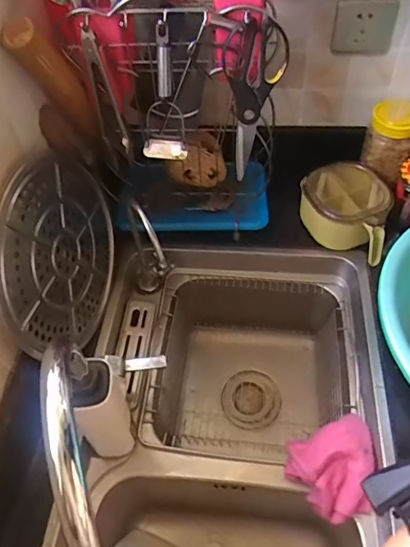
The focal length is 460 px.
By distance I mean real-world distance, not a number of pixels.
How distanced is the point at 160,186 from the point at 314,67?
0.333m

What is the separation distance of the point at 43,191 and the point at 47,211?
1.15 inches

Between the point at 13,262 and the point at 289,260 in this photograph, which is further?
the point at 289,260

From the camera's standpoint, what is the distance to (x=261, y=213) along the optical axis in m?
0.799

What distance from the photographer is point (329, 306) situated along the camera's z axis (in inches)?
32.43

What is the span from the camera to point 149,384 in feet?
2.409

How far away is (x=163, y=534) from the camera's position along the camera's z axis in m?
0.776

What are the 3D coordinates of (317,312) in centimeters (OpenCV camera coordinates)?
(20.6, 6.9, 84.7)

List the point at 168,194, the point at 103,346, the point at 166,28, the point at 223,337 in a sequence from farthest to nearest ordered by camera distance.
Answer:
the point at 223,337 → the point at 168,194 → the point at 103,346 → the point at 166,28

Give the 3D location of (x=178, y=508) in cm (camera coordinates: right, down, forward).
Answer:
(-4.2, 37.3, 77.6)

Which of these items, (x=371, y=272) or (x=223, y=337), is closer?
(x=371, y=272)

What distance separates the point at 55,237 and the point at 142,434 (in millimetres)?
314

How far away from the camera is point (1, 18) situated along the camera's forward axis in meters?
0.508

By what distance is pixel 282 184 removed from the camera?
3.200 ft

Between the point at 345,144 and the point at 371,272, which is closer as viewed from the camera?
the point at 371,272

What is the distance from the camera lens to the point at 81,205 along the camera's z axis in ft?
2.246

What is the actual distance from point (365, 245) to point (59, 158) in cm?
51.7

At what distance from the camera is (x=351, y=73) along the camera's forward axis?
2.501 feet

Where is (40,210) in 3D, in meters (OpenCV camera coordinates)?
(-0.213, -0.082, 0.591)

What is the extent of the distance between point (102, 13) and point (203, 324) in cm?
57.4

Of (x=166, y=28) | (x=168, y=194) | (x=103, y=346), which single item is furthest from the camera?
(x=168, y=194)

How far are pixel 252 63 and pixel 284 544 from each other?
0.711 metres

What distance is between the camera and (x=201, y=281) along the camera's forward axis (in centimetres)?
83.5
